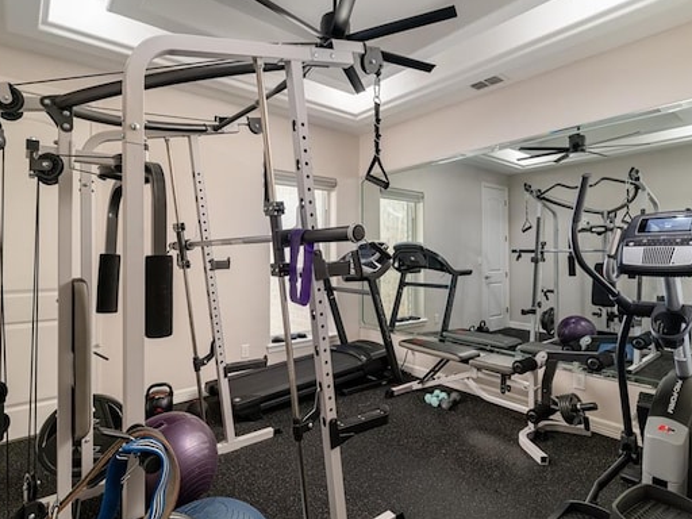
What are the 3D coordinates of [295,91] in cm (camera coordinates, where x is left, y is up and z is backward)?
(20, 65, -147)

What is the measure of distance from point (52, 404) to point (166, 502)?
2.47 meters

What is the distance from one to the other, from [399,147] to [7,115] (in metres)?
3.46

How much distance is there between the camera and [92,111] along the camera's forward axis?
6.28ft

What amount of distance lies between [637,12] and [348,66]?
1.96m

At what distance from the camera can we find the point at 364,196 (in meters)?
4.67

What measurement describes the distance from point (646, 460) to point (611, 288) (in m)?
0.78

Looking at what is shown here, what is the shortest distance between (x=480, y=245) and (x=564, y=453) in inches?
107

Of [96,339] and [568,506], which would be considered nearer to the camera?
[568,506]

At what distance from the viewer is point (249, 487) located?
220 cm

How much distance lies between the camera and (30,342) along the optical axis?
276cm

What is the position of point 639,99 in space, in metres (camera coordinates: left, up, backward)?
(-1.97, 1.08, -2.54)

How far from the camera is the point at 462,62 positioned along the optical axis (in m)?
3.08

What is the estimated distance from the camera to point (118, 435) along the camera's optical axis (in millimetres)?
1132

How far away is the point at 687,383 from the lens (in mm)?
1836

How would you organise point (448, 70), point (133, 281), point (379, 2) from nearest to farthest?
1. point (133, 281)
2. point (379, 2)
3. point (448, 70)

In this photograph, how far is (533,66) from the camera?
2910 millimetres

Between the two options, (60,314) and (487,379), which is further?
(487,379)

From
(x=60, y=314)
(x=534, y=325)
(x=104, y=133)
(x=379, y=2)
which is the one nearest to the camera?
(x=60, y=314)

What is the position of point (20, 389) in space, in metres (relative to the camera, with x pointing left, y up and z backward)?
(2.28, -0.91, -2.73)

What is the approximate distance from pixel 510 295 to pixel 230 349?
10.8 feet

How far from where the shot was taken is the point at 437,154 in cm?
385

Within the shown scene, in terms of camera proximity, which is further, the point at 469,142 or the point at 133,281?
the point at 469,142
